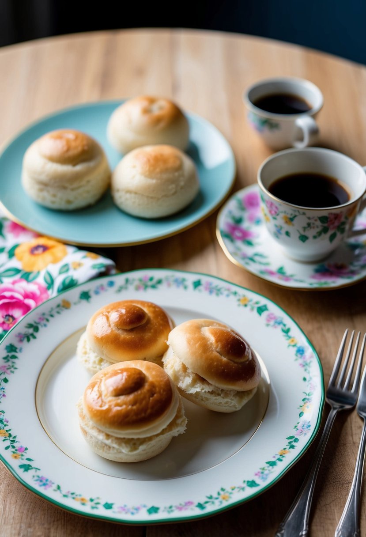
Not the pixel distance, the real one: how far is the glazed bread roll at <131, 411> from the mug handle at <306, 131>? 342 mm
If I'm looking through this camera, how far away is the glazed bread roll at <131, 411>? 496 mm
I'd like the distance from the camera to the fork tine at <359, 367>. 564 mm
